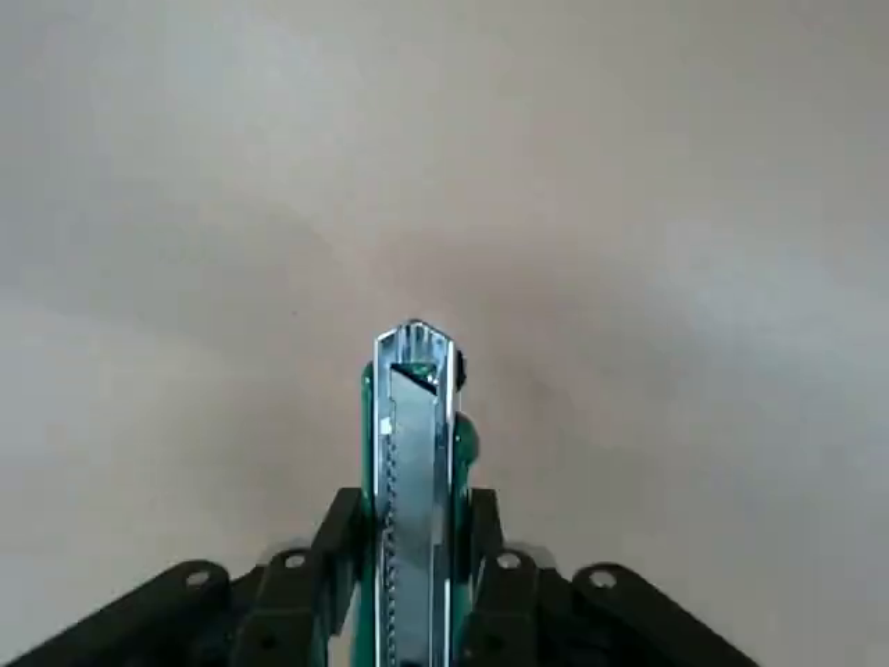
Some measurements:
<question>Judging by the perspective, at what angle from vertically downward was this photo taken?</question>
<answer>14°</answer>
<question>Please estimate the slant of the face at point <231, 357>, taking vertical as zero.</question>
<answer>90°</answer>
